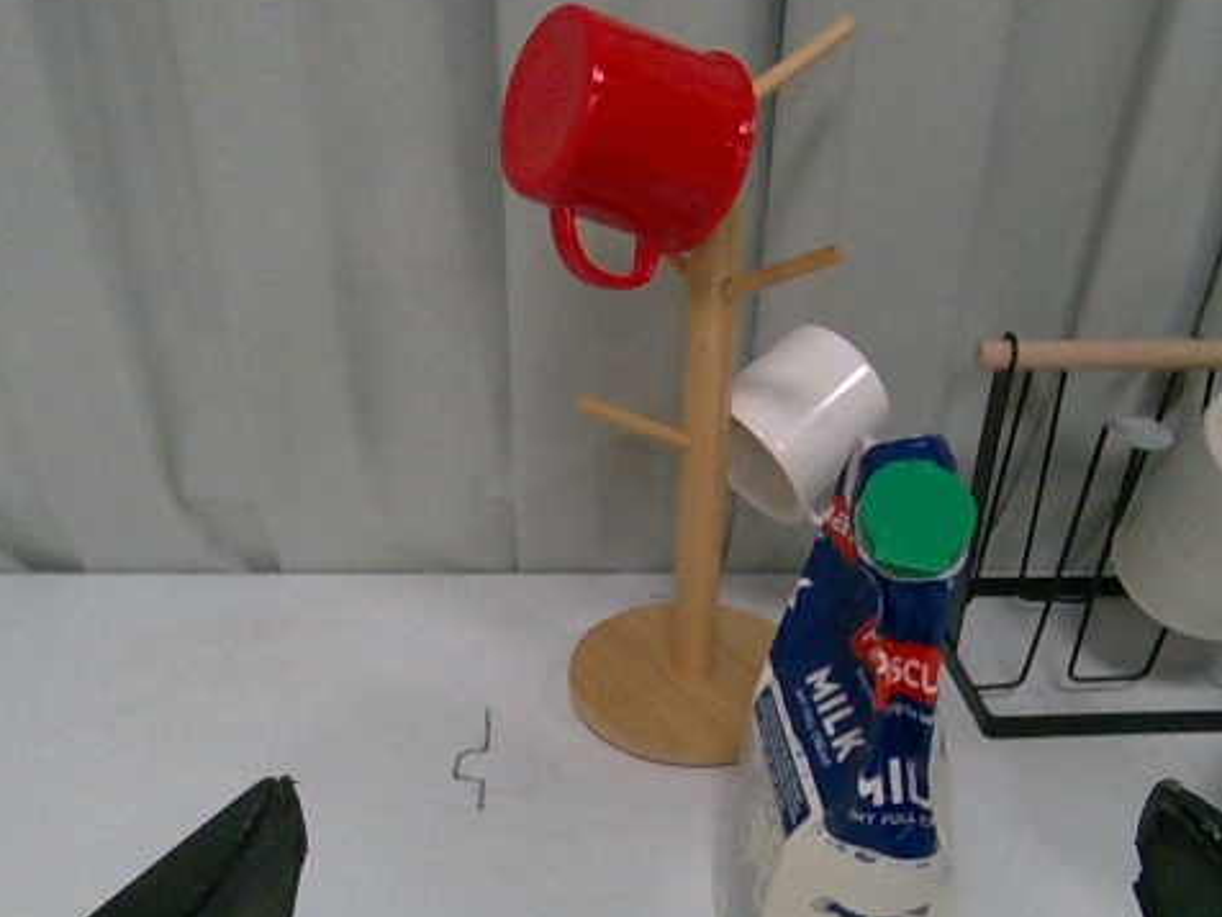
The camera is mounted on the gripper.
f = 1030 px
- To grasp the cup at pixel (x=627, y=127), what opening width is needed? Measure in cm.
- approximately 8.8 cm
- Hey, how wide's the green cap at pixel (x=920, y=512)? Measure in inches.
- approximately 1.1 in
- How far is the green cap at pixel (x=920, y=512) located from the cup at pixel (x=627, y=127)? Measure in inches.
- approximately 6.7 in
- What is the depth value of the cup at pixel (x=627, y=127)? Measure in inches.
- approximately 13.5 in
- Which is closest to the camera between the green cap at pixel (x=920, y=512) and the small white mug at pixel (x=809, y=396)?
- the green cap
